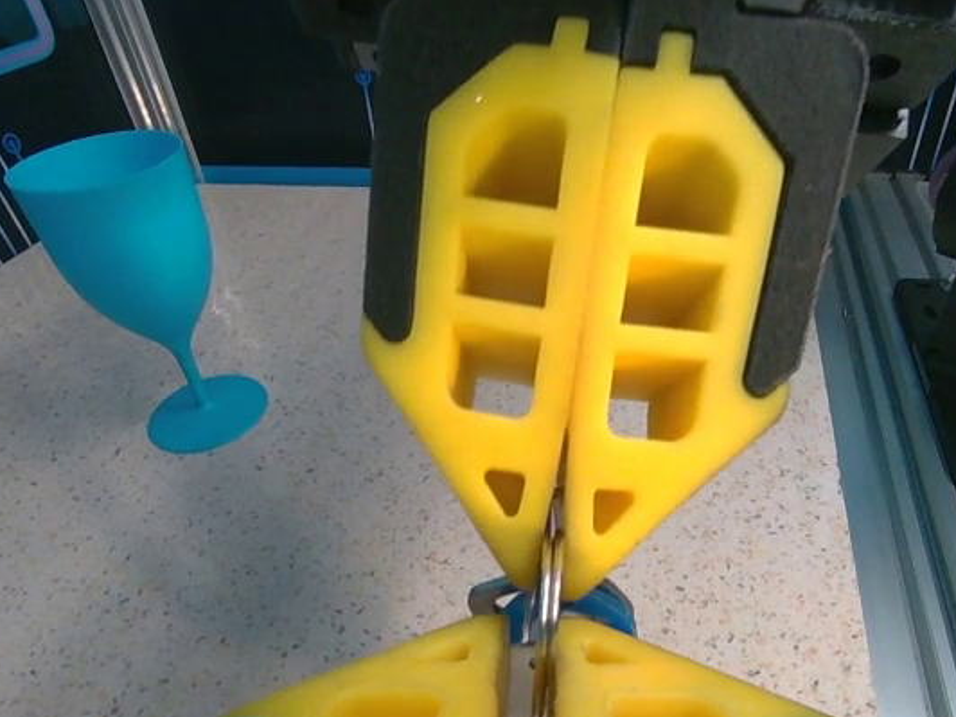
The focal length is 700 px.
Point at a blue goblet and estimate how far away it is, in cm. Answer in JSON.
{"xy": [112, 205], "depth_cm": 31.8}
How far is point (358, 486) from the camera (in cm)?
38.7
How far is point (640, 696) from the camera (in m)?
0.071
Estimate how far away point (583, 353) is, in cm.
8.0
